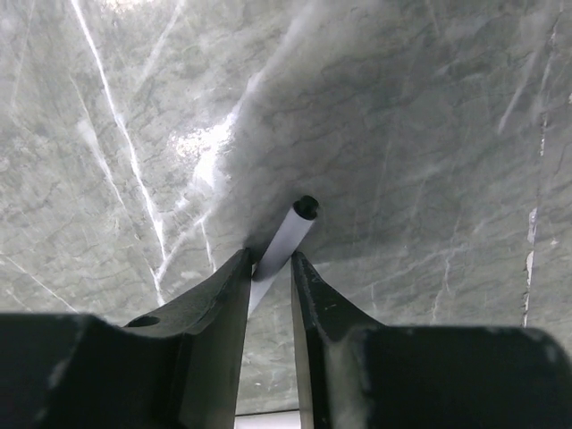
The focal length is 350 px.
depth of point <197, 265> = 158 mm
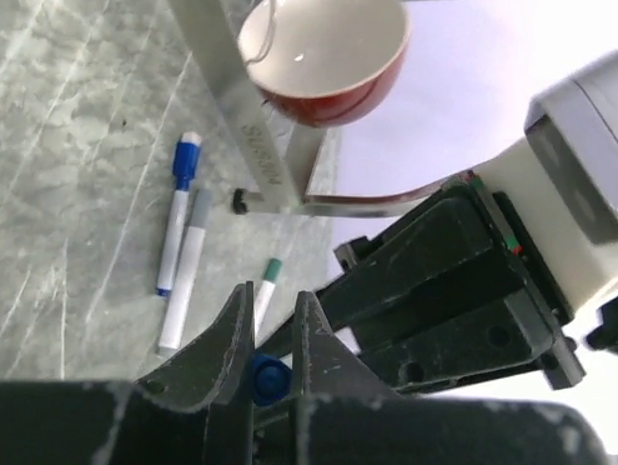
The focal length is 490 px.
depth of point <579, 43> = 694 mm
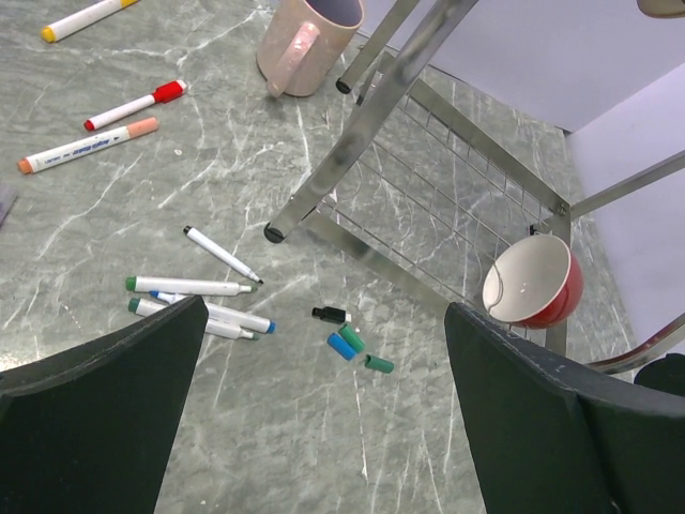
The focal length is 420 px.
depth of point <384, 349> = 454 mm
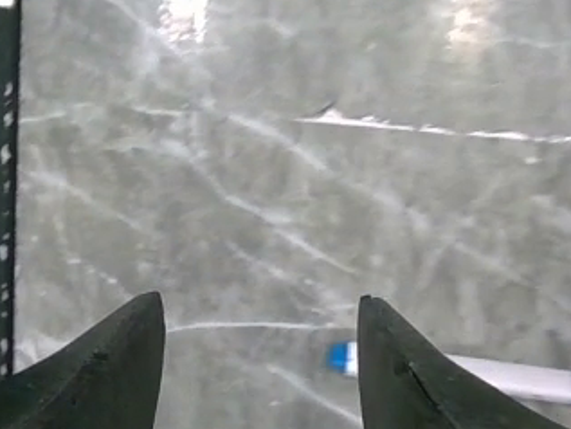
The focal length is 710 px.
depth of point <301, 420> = 280 mm
